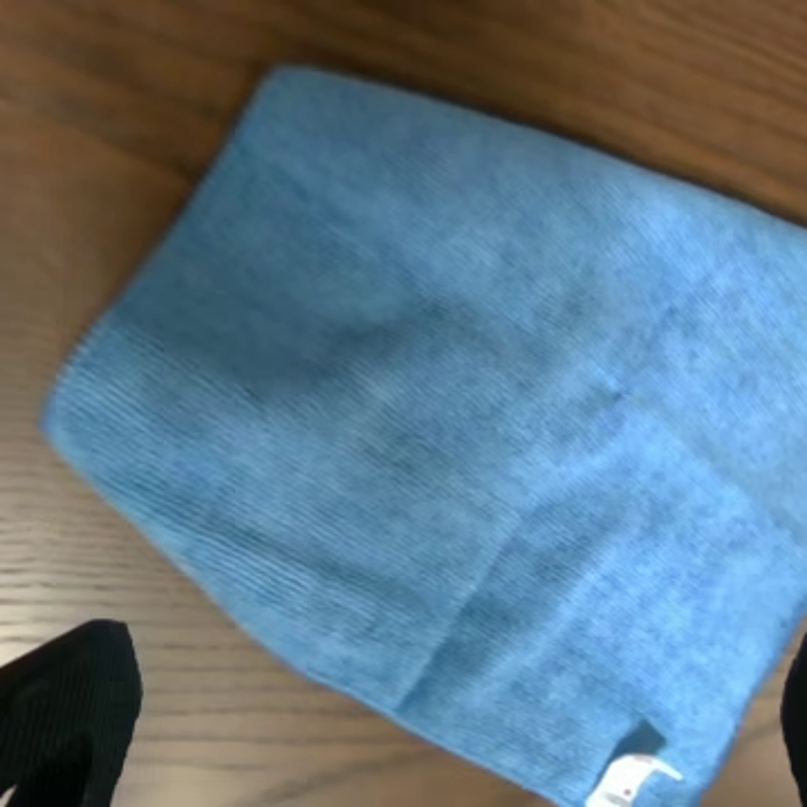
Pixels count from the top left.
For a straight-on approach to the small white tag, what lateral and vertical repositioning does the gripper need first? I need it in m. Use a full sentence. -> The in-plane displacement between the gripper axis and the small white tag amounts to 0.072 metres right and 0.189 metres down.
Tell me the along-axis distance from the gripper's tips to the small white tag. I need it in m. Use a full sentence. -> In the pointing direction, the distance still to close between the jaws and the small white tag is 0.129 metres.
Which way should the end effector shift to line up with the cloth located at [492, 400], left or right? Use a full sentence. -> For alignment with the cloth, the direction of travel is right.
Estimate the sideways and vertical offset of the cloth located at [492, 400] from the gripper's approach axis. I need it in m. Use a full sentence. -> In the gripper's frame, pointing the fingers straight at the cloth located at [492, 400] calls for a shift of 0.012 metres right and 0.032 metres down.
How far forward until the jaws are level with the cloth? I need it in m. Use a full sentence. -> Along the gripper's pointing direction, the cloth lies ahead of the fingertips by 0.144 metres.
